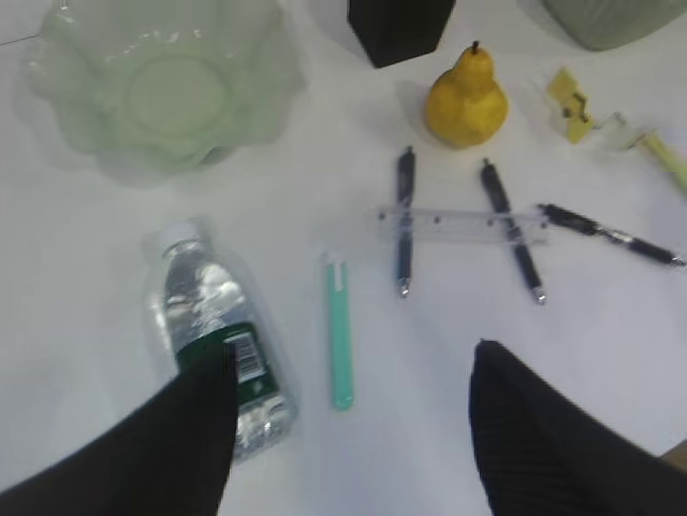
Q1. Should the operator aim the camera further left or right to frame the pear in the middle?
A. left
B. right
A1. B

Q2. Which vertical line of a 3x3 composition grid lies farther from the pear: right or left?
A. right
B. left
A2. B

